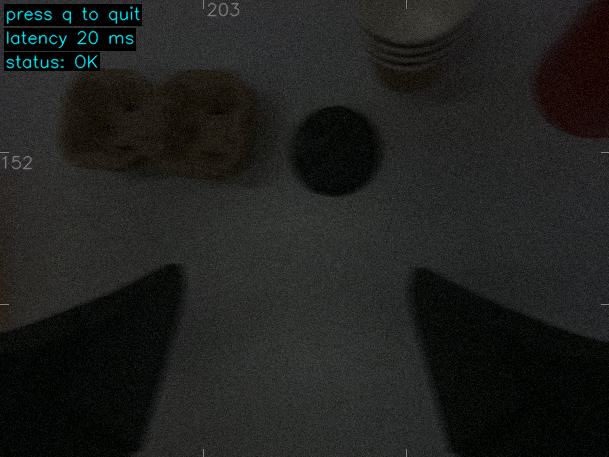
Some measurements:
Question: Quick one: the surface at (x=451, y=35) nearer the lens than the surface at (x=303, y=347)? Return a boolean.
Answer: True

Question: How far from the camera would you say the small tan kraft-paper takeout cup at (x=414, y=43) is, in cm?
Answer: 25.4 cm.

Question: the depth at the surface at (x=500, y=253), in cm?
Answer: 35.5 cm.

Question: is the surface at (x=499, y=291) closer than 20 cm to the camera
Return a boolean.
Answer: False

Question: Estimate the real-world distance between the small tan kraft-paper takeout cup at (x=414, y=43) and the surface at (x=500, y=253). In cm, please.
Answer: 21.3 cm.

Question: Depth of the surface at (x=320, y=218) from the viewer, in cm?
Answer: 39.7 cm.

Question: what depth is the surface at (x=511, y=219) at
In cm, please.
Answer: 35.3 cm.

